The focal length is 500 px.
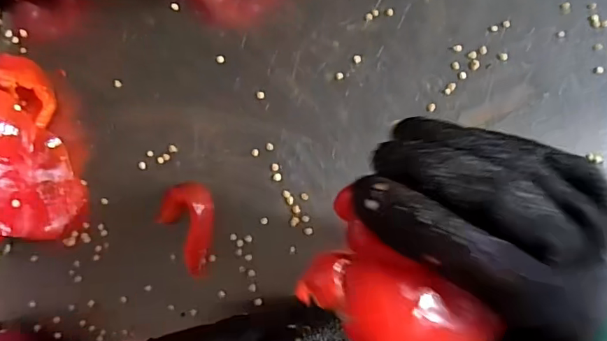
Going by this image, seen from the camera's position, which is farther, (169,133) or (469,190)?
(169,133)

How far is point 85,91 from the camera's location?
0.380m

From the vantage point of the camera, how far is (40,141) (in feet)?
1.151

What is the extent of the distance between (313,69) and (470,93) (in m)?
0.111

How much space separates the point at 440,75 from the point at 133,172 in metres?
0.230

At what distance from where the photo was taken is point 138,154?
36.8 cm

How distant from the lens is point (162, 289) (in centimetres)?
35.2

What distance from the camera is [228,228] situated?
351 mm

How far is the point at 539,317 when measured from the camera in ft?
0.631

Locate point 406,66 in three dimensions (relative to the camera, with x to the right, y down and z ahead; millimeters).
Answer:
(74, -74, 359)

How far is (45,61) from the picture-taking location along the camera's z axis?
38.5 centimetres

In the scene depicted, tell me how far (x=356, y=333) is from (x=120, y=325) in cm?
21.1

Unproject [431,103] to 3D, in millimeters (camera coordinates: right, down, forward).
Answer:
(89, -47, 351)

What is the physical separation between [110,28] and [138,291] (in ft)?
0.653

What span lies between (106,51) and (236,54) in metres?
0.101

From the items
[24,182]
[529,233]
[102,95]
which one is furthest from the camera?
[102,95]

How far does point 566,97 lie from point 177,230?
28.3 cm

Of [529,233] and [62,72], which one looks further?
[62,72]

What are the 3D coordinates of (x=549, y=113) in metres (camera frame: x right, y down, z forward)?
(0.167, -0.039, 0.342)

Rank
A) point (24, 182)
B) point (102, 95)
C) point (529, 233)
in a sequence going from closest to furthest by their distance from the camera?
point (529, 233), point (24, 182), point (102, 95)

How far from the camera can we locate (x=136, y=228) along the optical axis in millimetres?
360

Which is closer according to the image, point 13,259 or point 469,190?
point 469,190

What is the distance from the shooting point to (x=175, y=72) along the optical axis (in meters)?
0.377
